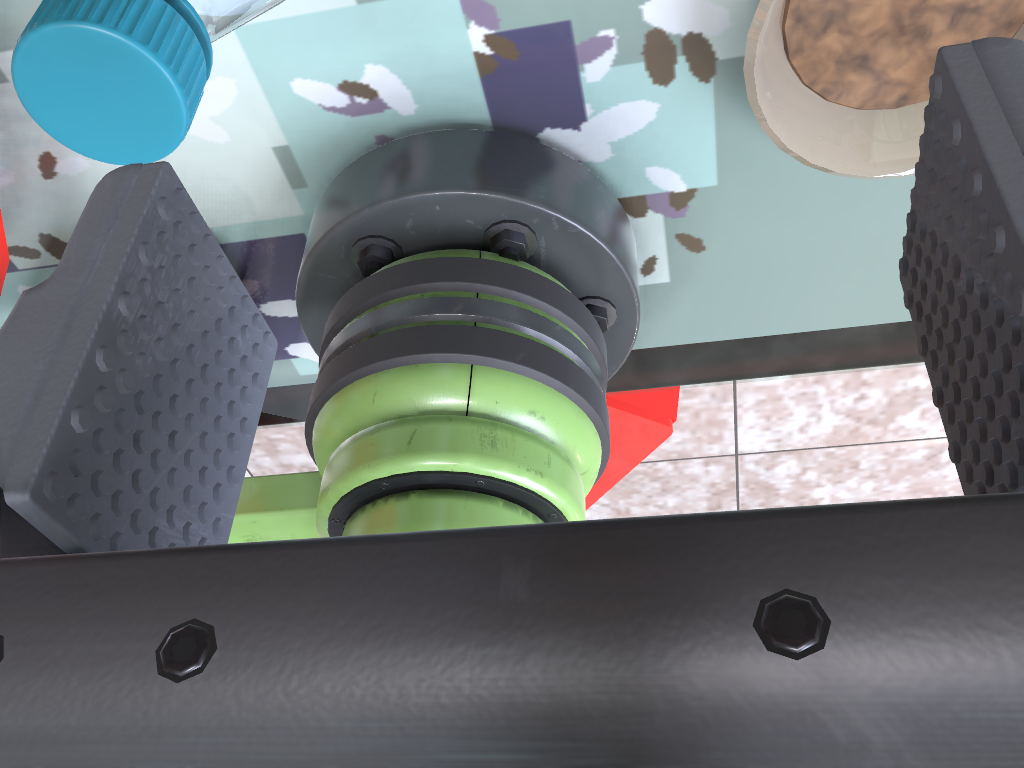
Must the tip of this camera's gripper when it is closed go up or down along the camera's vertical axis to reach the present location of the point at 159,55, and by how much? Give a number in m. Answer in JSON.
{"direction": "up", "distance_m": 0.037}

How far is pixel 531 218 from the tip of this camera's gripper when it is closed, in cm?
30.2

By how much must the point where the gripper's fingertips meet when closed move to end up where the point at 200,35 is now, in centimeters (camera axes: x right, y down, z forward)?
(-6.7, -4.6, 5.6)

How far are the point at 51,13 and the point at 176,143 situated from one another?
0.098ft

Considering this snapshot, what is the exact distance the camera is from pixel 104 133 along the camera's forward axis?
18.1cm

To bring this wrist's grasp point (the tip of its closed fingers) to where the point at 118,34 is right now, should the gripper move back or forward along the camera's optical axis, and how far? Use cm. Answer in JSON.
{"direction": "forward", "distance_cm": 3.6}

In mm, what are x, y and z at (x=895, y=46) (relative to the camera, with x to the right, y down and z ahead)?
(160, -141, 392)

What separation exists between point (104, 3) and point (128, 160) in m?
0.03

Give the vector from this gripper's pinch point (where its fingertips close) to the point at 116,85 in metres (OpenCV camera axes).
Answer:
(-0.078, -0.032, 0.043)

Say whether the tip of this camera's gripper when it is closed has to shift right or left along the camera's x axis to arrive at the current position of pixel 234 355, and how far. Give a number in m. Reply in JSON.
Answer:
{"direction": "left", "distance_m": 0.045}

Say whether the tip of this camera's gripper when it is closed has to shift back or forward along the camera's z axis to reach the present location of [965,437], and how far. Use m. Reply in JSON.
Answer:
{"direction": "back", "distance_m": 0.020}

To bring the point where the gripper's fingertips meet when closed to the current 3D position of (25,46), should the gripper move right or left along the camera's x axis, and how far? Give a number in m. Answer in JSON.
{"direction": "left", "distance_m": 0.092}

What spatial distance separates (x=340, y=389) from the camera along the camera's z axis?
40.1 centimetres

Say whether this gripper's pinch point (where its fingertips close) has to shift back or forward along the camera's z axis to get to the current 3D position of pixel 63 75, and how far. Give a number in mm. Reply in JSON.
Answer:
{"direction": "forward", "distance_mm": 42}

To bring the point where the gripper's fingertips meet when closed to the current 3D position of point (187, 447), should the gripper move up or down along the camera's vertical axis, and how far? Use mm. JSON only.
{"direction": "down", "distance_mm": 31}

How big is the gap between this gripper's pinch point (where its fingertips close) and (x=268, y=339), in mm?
49

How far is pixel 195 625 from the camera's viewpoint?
7.0 centimetres

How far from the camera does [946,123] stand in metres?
0.10

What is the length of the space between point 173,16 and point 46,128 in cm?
3.3

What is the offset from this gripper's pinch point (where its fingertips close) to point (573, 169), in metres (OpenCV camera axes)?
(0.024, -0.080, 0.321)
